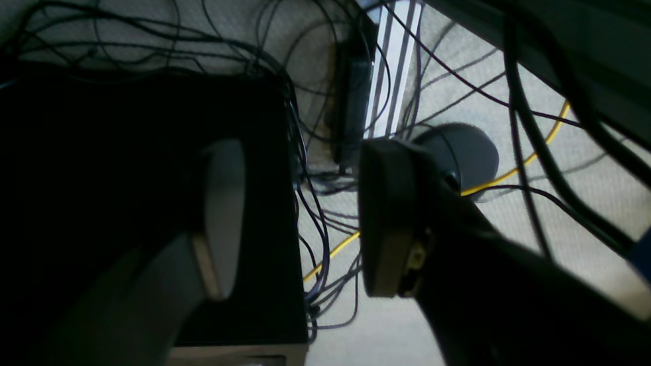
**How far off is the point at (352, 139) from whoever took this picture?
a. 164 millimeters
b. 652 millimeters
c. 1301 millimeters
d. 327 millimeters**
b

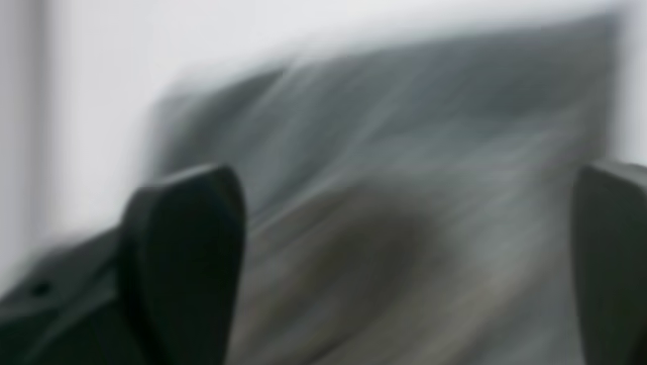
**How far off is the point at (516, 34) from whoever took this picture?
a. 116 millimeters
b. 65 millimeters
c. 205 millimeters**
c

